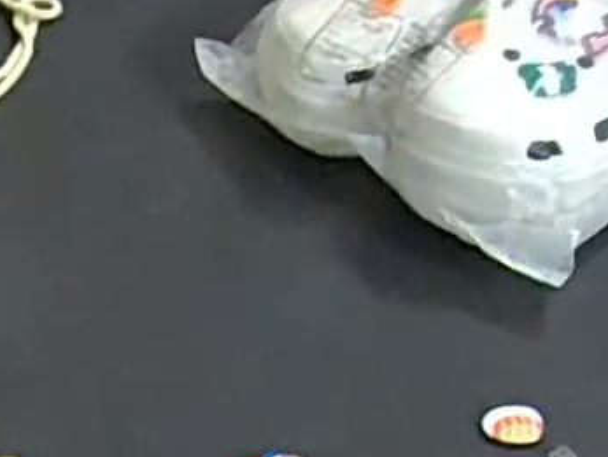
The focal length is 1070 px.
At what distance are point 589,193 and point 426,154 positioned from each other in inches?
3.23

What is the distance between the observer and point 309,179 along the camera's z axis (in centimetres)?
59.3

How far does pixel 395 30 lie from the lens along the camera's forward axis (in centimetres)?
56.4

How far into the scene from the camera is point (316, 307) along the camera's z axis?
0.528 metres

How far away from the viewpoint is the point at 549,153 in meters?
0.523

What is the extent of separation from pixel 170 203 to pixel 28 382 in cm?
13.4

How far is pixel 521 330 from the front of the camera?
1.639 ft

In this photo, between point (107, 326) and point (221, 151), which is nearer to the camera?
point (107, 326)

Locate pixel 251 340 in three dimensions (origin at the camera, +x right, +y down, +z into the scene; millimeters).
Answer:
(-26, 55, 519)

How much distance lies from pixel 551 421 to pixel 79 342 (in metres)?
0.228

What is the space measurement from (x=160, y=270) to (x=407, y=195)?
134mm

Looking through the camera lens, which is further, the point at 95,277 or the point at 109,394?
the point at 95,277

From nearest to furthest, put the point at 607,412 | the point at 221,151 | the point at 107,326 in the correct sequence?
the point at 607,412 → the point at 107,326 → the point at 221,151

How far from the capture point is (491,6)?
1.837 feet

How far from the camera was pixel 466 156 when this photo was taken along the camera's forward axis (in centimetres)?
52.4

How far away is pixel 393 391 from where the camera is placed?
48.2 cm

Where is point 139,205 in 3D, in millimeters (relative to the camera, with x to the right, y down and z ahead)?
(-91, -12, 592)

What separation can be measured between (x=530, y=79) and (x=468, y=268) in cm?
9.8

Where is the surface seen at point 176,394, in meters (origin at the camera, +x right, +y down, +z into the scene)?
(-0.060, 0.078, 0.498)

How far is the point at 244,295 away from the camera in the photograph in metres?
0.541

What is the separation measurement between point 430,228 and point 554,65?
10.1 cm

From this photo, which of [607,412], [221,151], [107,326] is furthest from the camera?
[221,151]
